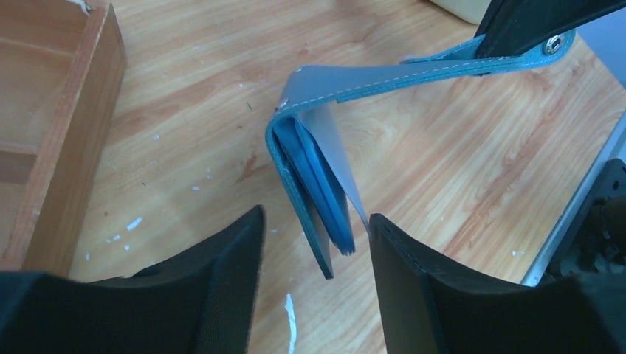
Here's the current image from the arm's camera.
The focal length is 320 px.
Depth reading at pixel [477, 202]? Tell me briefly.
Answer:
Approximately 27.5 cm.
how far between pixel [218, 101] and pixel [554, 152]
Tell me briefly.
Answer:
Just about 34.4 cm.
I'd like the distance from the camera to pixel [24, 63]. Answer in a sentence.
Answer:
Its depth is about 17.9 cm.
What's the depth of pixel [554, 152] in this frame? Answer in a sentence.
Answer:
It's about 33.8 cm away.
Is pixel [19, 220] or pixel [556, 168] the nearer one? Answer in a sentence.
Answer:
Pixel [19, 220] is nearer.
